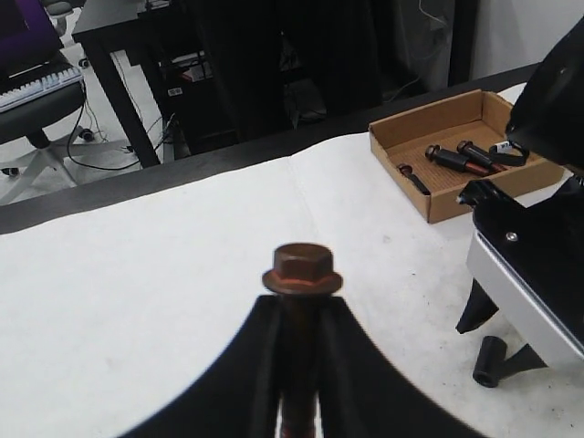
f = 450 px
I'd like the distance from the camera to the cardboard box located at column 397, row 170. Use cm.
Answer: Roughly 48.2 centimeters
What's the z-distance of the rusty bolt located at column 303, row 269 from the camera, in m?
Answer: Roughly 0.108 meters
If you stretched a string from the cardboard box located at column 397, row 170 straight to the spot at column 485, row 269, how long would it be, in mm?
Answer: Roughly 289 millimeters
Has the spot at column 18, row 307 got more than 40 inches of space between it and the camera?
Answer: No
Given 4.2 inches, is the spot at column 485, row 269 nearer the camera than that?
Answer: No
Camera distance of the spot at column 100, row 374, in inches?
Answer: Roughly 15.1 inches
